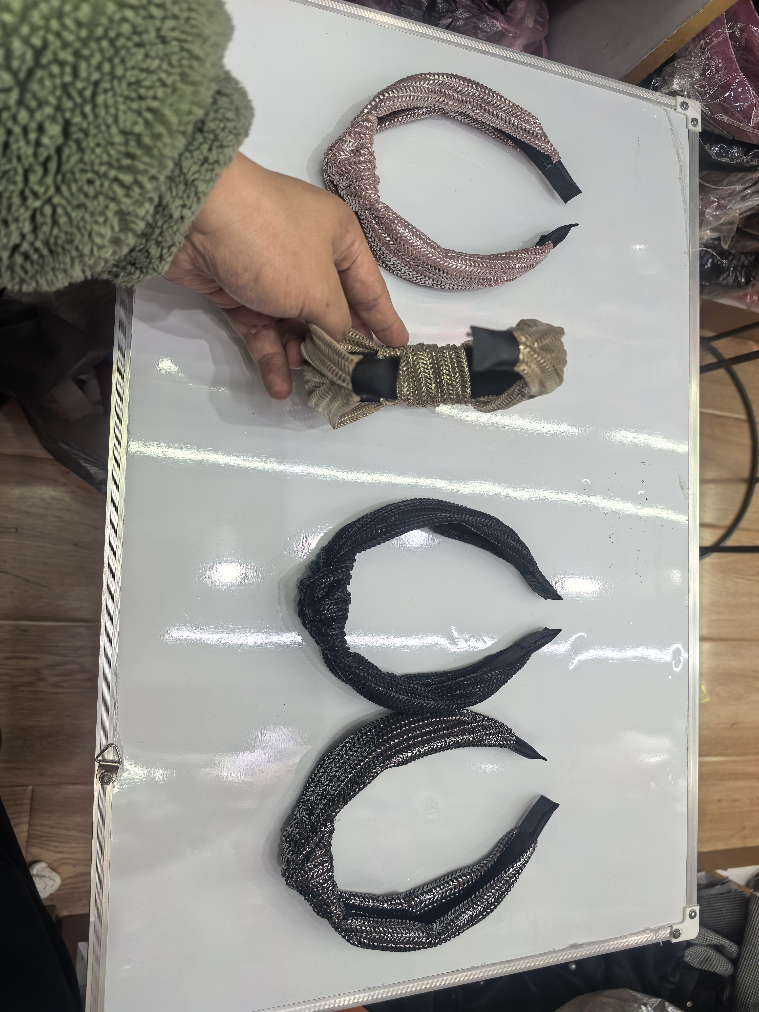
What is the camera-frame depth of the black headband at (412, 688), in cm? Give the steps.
Edge pixels: (297, 596), (560, 597)
Physical span across the line of sight: about 15.9 cm
Span in the image = sqrt((560 - 297)^2 + (597 - 596)^2) = 263 px
Focal length: about 700 px
Depth = focal length * physical span / span in the image = 700 * 15.9 / 263 = 42.3 cm
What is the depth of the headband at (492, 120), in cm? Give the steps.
Edge pixels: (386, 87), (517, 277)
Physical span across the line of sight: about 14.5 cm
Span in the image = sqrt((517 - 386)^2 + (277 - 87)^2) = 231 px
Depth = focal length * physical span / span in the image = 700 * 14.5 / 231 = 43.9 cm
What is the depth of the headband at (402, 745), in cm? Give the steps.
Edge pixels: (283, 829), (543, 829)
Physical span across the line of sight: about 15.5 cm
Span in the image = 543 - 283 = 260 px
Depth = focal length * physical span / span in the image = 700 * 15.5 / 260 = 41.7 cm
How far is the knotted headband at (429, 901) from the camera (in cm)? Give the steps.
Edge pixels: (284, 828), (545, 826)
Physical span across the line of sight: about 15.5 cm
Span in the image = sqrt((545 - 284)^2 + (828 - 826)^2) = 261 px
Depth = focal length * physical span / span in the image = 700 * 15.5 / 261 = 41.6 cm
